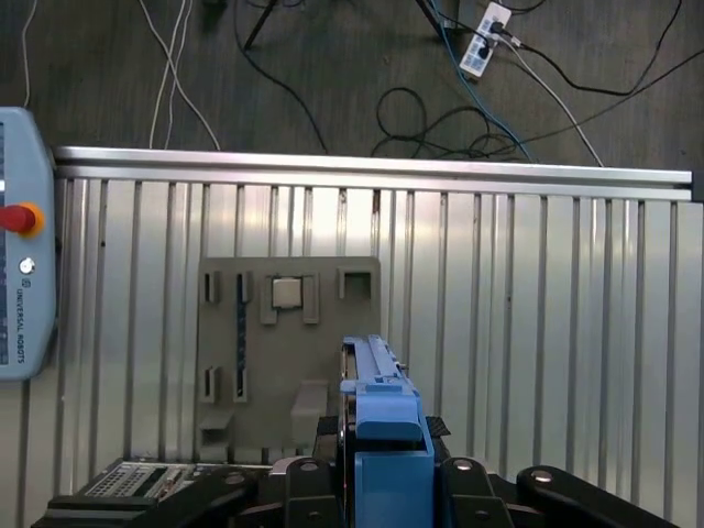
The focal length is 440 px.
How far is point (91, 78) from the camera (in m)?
1.352
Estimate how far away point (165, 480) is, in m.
0.448
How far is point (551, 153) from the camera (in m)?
1.380
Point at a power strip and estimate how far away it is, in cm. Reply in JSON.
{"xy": [484, 24], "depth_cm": 134.4}
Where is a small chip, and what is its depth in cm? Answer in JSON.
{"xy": [287, 293], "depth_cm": 49.2}
